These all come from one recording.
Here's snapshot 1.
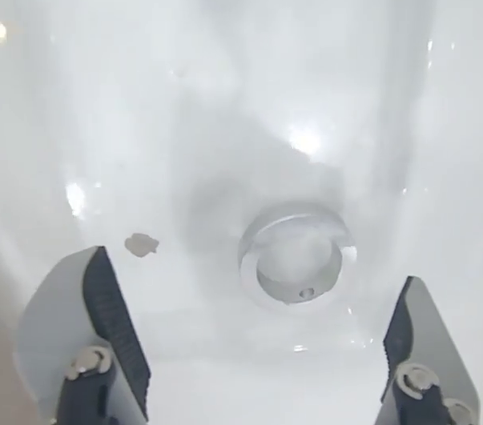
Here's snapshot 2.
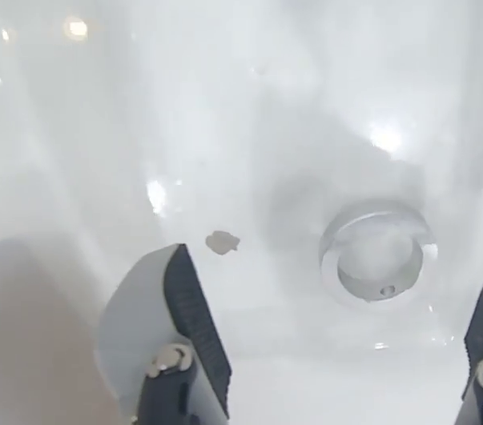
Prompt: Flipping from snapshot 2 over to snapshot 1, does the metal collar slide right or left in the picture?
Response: Left.

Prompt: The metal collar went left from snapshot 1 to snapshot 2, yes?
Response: No.

